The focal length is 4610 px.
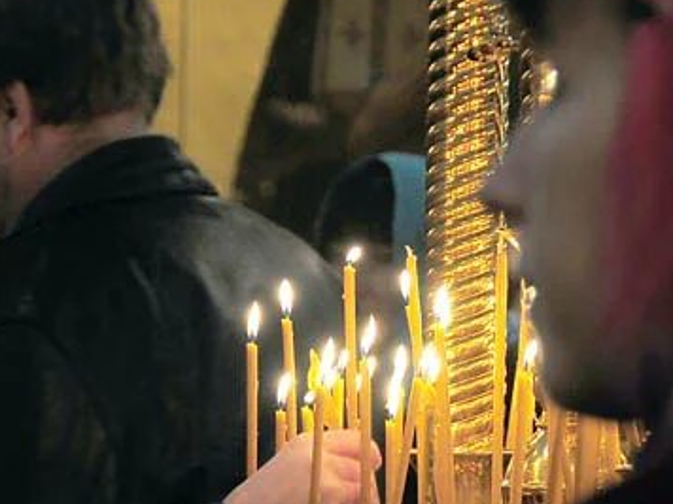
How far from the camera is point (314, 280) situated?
13.9 feet

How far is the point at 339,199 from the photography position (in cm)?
752

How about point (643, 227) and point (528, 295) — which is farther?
point (528, 295)

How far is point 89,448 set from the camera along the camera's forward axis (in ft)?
12.9

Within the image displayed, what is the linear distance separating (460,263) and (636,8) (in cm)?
227

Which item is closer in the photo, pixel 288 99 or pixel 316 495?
pixel 316 495

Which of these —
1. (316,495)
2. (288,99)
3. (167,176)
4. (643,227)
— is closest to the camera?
(643,227)

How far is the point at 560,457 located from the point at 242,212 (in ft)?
2.74

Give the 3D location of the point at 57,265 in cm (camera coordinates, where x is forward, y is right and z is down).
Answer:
(409, -25, 1)

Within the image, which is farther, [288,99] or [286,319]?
[288,99]

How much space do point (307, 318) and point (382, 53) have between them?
15.4 ft

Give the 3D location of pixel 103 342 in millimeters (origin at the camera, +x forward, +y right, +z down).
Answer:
(4032, -204, 79)

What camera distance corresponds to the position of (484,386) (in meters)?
3.84

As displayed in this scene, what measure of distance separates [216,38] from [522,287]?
197 inches

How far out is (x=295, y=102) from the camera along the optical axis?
29.4 feet

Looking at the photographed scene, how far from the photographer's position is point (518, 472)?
3554 mm

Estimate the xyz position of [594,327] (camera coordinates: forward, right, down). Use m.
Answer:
(1.70, 0.10, 0.03)

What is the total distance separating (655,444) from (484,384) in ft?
7.10

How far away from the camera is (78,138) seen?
4.33 metres

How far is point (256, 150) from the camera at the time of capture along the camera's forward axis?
897 centimetres

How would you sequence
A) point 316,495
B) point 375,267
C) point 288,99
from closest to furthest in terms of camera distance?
1. point 316,495
2. point 375,267
3. point 288,99

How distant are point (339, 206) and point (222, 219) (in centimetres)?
322

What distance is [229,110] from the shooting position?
9007 millimetres
